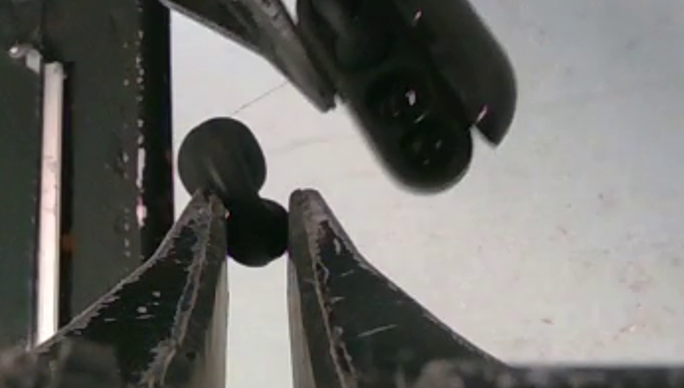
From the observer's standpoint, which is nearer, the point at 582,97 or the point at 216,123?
the point at 216,123

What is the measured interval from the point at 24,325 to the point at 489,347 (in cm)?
21.6

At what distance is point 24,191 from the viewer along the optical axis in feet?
1.381

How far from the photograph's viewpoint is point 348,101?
220mm

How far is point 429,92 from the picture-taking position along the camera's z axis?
0.699 feet

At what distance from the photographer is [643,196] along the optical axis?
34.1cm

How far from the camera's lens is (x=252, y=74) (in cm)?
40.5

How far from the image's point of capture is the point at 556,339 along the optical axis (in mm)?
339

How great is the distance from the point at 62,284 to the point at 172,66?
11.9 cm

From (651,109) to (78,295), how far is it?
267mm

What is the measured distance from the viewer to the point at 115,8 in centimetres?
43.6

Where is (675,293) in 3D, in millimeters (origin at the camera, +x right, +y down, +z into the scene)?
(121, 36, 330)

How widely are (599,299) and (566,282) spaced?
0.014 metres

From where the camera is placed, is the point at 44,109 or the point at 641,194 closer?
the point at 641,194

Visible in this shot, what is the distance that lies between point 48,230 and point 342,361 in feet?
1.200

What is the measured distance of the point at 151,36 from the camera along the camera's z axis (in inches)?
16.84

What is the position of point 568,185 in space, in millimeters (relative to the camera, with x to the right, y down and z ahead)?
(89, -5, 350)

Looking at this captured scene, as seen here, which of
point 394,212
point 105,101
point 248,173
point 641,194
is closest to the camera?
point 248,173

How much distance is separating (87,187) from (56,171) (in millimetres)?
21

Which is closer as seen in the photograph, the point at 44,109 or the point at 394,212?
the point at 394,212

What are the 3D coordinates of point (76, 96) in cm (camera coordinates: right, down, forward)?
(-13.9, -5.1, 43.1)

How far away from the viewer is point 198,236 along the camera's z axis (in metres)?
0.116

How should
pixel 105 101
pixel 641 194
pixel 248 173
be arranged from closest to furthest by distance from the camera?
1. pixel 248 173
2. pixel 641 194
3. pixel 105 101
